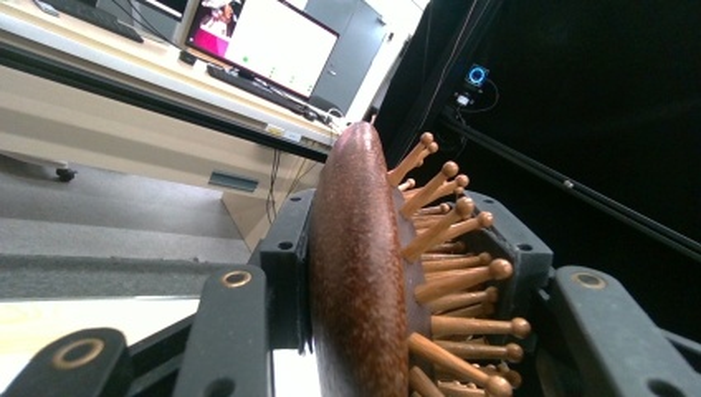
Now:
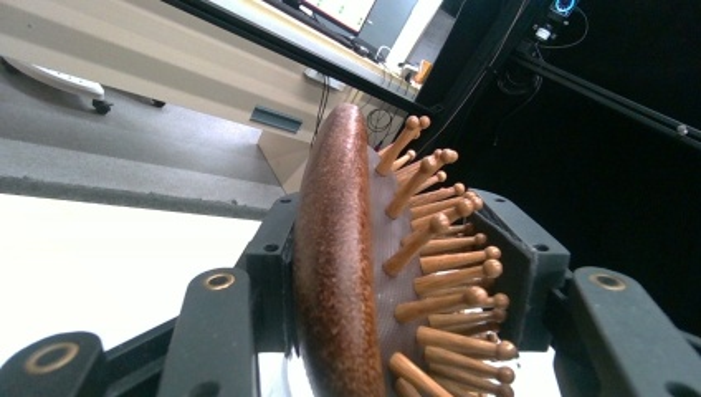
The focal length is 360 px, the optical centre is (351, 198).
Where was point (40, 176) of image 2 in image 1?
[0, 249]
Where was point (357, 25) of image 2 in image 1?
[308, 91]
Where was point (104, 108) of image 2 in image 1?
[68, 176]
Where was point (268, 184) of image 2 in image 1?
[230, 239]
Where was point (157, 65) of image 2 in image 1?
[118, 141]
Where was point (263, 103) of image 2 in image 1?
[220, 167]
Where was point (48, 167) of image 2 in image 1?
[9, 240]
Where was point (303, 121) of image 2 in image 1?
[259, 181]
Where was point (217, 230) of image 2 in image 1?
[146, 314]
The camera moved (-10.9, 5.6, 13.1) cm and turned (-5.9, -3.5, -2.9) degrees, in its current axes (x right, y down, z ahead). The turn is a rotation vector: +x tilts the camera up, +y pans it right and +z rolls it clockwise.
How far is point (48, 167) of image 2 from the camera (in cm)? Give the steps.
Match in image 1: (9, 240)
Lens distortion: small
Corrected for the turn = (9, 240) rotated by (5.9, 3.5, 2.9) degrees = (49, 186)
Parallax in y = 186 - 167 = 19 px
Pixels from centre = 186 - 198 = -12 px
Depth = (focal length · move down - pixels from centre · move ahead) / parallax = (360 · 5.6 - (-12) · 13.1) / 19 = (2016 - (-157.2)) / 19 = 2173.2 / 19 = 114.4 cm
